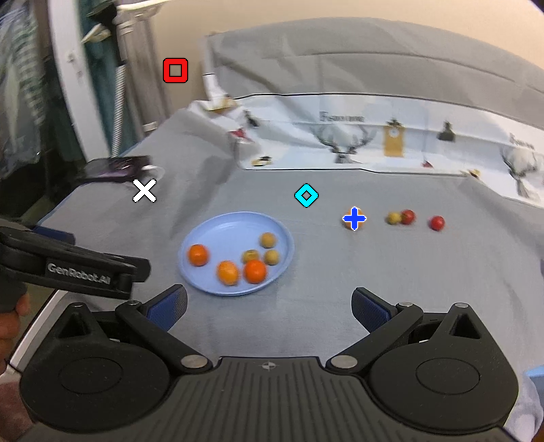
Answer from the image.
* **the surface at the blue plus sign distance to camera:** 470 mm
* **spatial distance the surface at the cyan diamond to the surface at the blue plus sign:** 143 mm
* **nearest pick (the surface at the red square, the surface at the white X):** the surface at the white X
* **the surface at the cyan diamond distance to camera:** 577 mm
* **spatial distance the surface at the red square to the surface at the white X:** 832 mm
